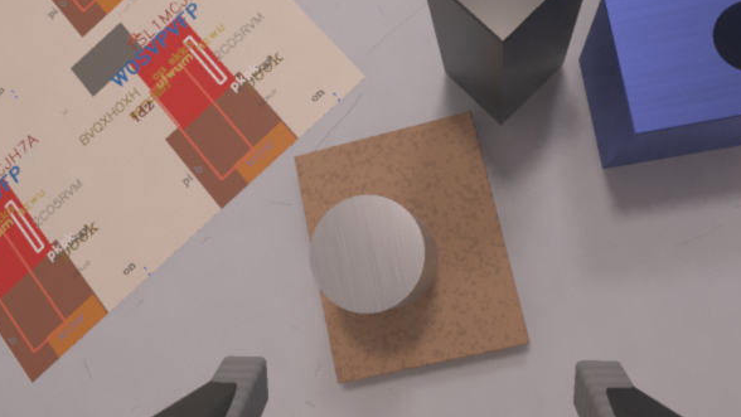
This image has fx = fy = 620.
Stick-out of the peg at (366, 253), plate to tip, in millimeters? 50
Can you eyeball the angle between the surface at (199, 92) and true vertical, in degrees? 90
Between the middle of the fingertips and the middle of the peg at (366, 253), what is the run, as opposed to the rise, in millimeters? 40
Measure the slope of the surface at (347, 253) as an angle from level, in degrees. 0
